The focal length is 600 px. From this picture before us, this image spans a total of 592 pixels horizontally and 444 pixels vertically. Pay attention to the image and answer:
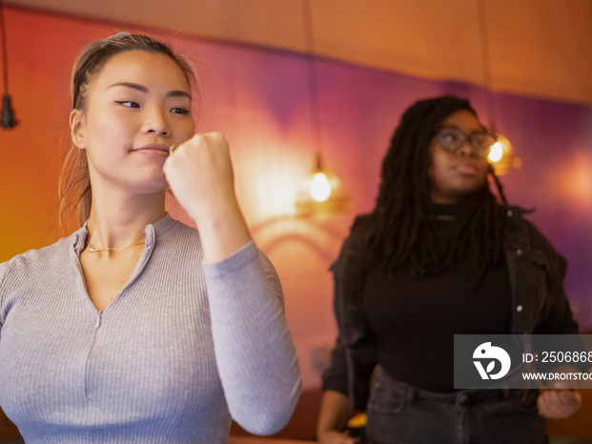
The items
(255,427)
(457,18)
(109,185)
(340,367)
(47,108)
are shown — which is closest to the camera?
(255,427)

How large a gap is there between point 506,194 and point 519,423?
312 centimetres

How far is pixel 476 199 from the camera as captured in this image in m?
2.19

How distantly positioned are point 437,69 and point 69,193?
3.82m

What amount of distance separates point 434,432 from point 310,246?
91.4 inches

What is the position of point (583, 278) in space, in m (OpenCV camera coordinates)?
(2.34, 0.46, 4.83)

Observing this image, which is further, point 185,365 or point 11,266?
point 11,266

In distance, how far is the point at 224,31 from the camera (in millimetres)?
3799

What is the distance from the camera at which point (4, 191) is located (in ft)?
9.41

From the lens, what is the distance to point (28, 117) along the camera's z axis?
293cm

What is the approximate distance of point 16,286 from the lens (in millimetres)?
1101

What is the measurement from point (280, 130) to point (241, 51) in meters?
0.56

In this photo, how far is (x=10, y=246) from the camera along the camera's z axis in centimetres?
284

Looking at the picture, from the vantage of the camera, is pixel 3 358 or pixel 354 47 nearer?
pixel 3 358

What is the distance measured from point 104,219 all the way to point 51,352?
0.28 meters

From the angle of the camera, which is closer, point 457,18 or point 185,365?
point 185,365

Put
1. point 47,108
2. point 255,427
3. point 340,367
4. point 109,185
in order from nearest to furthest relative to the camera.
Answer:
point 255,427 < point 109,185 < point 340,367 < point 47,108

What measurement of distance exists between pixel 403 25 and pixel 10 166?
3049mm

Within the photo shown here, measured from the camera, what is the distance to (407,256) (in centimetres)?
209

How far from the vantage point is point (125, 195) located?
3.71ft

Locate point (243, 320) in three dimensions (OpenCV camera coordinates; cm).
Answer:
(-7, 14, 83)

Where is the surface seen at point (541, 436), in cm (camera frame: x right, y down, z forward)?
(78, 69, 189)

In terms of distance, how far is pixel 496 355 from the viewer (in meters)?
2.02
